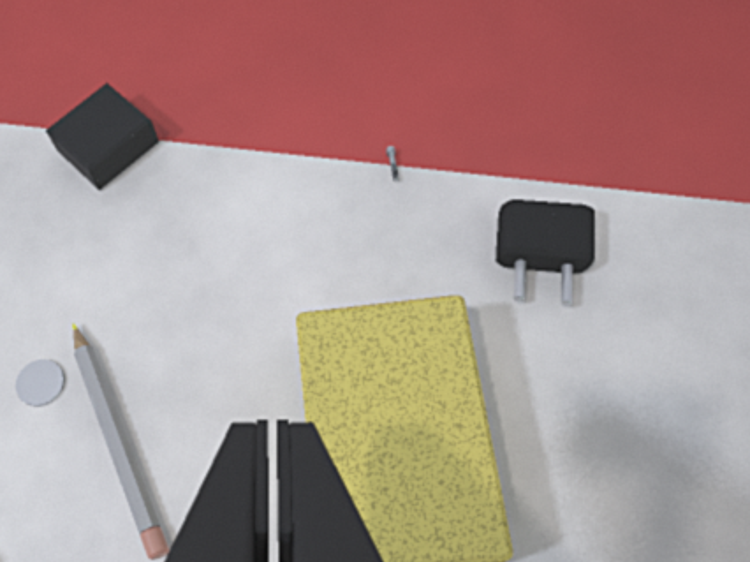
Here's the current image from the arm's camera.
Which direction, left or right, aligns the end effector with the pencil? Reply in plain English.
Should be left.
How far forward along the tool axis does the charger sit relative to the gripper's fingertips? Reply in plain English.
Roughly 163 millimetres ahead of the tips.
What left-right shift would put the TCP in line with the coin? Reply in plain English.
Maybe 102 millimetres left.
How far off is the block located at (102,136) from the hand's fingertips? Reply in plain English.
244 millimetres in a straight line.
